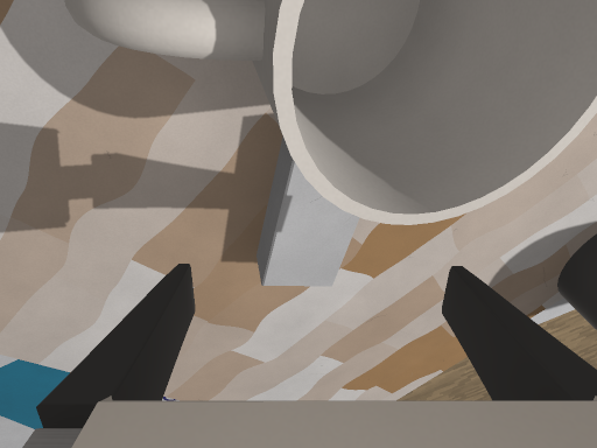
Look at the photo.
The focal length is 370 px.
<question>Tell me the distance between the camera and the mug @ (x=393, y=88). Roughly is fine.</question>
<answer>Approx. 0.13 metres.</answer>
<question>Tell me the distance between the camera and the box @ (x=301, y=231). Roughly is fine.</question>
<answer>Approx. 0.16 metres.</answer>
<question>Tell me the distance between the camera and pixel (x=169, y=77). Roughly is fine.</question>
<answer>Approx. 0.13 metres.</answer>
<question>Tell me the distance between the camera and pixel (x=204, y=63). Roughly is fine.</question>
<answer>Approx. 0.13 metres.</answer>
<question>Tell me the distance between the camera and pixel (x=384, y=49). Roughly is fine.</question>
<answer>Approx. 0.14 metres.</answer>
